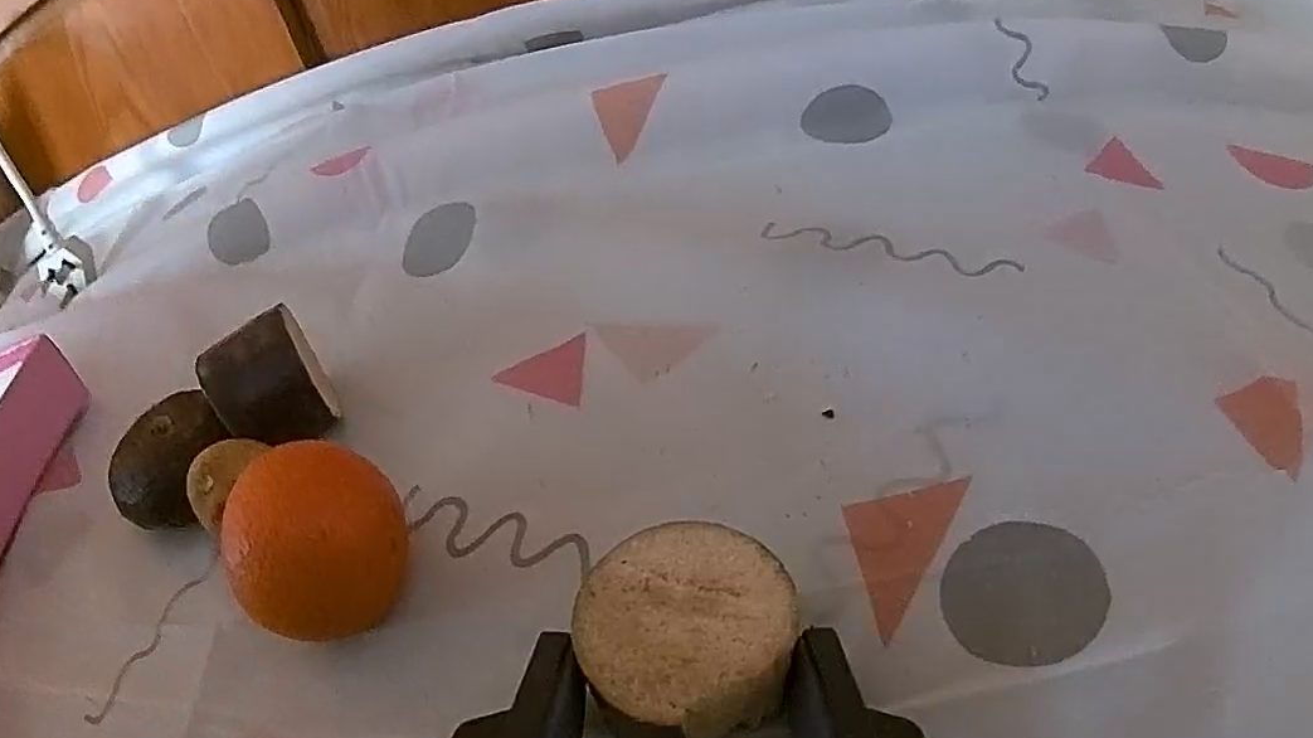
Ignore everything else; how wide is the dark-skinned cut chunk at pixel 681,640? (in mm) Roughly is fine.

33

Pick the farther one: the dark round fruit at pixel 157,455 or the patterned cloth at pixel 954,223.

patterned cloth

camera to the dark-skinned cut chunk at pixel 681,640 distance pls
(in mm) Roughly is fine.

107

